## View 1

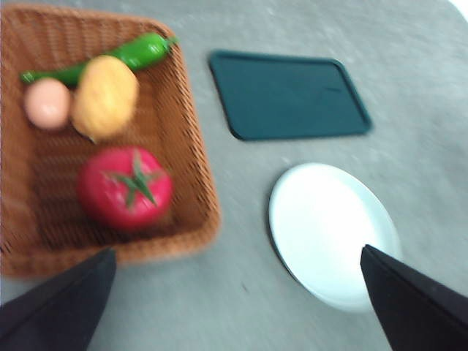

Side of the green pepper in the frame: left.
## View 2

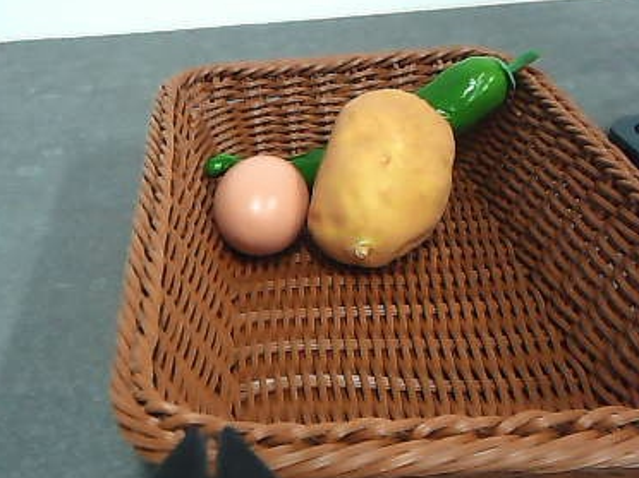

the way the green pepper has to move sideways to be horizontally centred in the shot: left.
